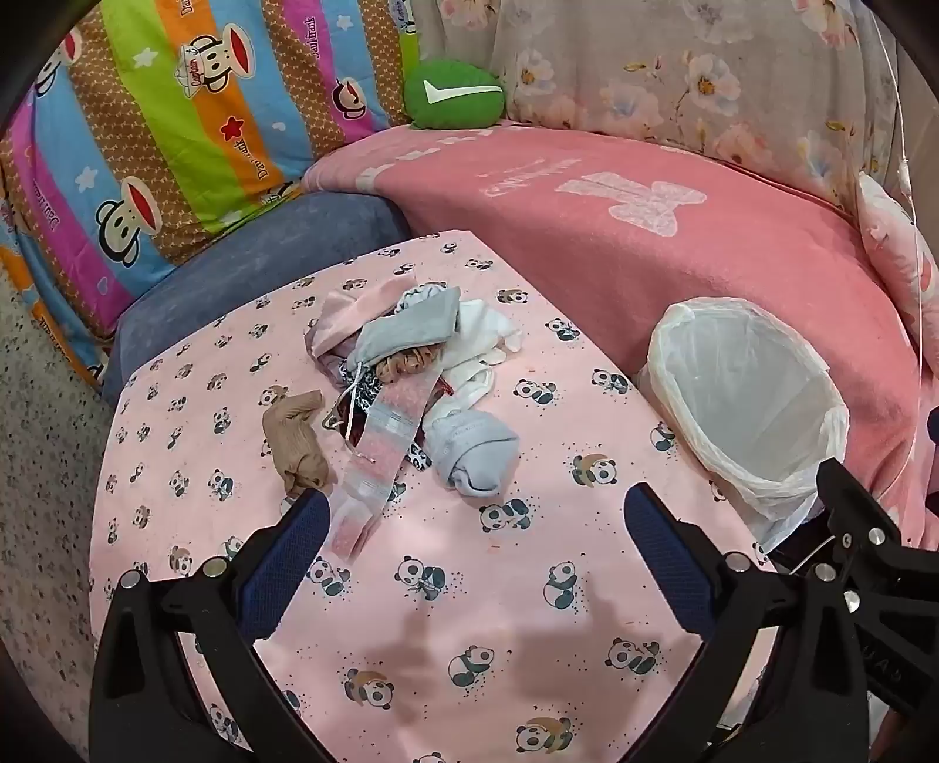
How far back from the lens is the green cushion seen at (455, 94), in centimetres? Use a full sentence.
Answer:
From the lens, the green cushion seen at (455, 94) is about 93.5 centimetres away.
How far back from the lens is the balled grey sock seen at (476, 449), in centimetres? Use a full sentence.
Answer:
From the lens, the balled grey sock seen at (476, 449) is about 23.8 centimetres away.
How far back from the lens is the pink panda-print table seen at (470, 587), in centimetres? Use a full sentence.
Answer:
From the lens, the pink panda-print table seen at (470, 587) is about 21.3 centimetres away.
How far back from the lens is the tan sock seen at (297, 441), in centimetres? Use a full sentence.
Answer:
From the lens, the tan sock seen at (297, 441) is about 26.6 centimetres away.
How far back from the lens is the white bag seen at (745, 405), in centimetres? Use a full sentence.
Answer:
From the lens, the white bag seen at (745, 405) is about 40.2 centimetres away.
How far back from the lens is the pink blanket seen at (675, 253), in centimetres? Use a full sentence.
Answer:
From the lens, the pink blanket seen at (675, 253) is about 39.1 centimetres away.
